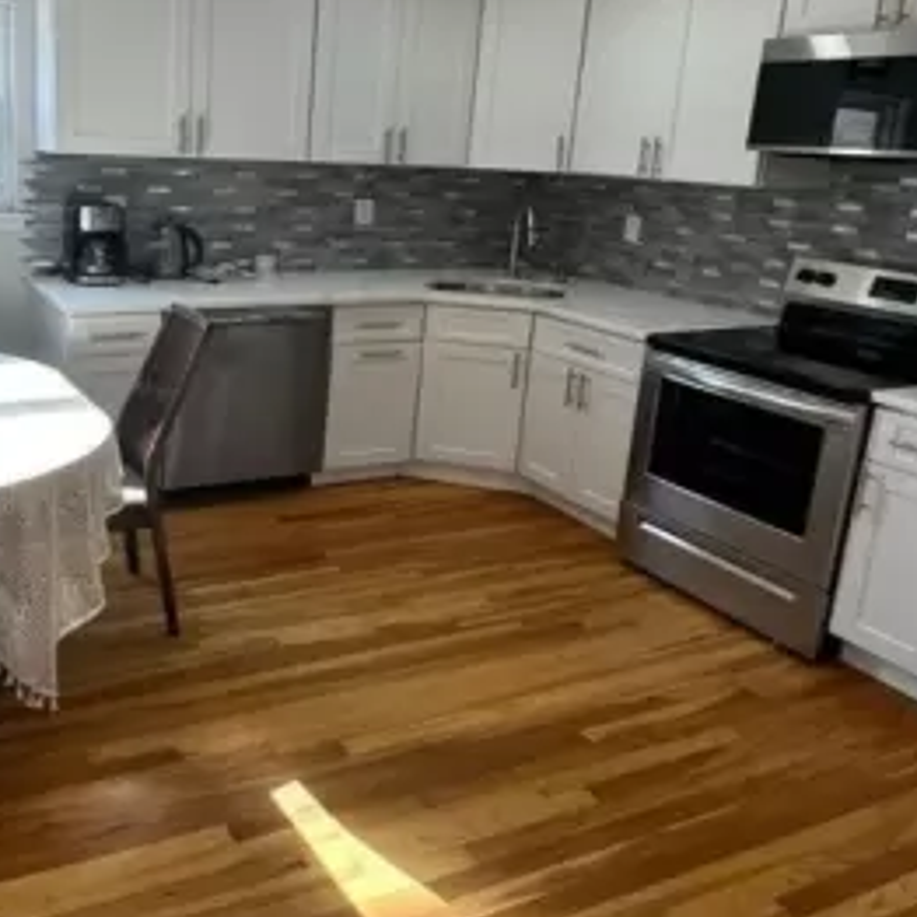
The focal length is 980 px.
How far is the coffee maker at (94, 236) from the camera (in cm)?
383.2
